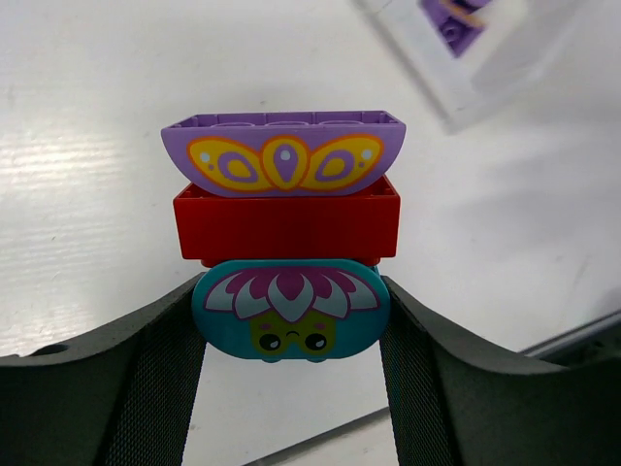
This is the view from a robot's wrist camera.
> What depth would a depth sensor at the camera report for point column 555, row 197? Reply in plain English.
The camera is separated from point column 555, row 197 by 42.6 cm.
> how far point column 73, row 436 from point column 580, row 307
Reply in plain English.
In the real scene, point column 73, row 436 and point column 580, row 307 are separated by 54.2 cm, point to point.
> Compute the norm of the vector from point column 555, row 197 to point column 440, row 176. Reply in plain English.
distance from point column 555, row 197 to point column 440, row 176 is roughly 16.9 cm
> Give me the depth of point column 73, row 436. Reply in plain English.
Looking through the camera, point column 73, row 436 is about 6.4 cm away.
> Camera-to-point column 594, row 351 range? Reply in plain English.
In this image, the depth of point column 594, row 351 is roughly 44.1 cm.
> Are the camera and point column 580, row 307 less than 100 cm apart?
yes
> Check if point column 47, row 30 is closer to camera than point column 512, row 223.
yes
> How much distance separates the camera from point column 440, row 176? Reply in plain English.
The picture puts point column 440, row 176 at a depth of 36.0 cm.
